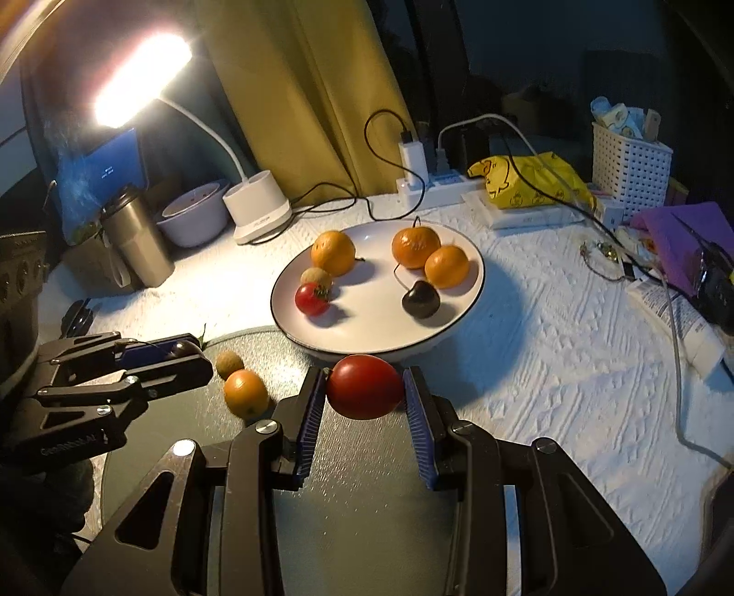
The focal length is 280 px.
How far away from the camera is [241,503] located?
0.047 m

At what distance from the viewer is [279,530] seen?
0.385ft

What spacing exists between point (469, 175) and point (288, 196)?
29.8 centimetres

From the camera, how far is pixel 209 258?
398mm

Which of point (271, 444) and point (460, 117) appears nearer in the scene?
point (271, 444)

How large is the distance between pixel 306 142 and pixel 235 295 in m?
0.249

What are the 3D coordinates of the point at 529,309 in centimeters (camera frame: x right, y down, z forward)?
(13.2, 0.8, 19.6)

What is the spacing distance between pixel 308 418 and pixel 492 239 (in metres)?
0.264

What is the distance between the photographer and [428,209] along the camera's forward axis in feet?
1.160

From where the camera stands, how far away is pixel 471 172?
1.028 ft

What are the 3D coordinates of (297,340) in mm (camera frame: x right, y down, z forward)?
(-43, 27, 181)

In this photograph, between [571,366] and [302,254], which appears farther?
[302,254]

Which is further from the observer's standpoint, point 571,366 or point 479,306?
point 479,306

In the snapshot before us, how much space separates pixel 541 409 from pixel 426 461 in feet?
0.374

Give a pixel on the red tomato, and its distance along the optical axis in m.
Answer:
[365,386], 0.110 m

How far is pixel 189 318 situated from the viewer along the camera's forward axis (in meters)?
0.291

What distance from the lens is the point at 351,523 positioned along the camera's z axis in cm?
11.7

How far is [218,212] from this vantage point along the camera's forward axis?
41.8cm
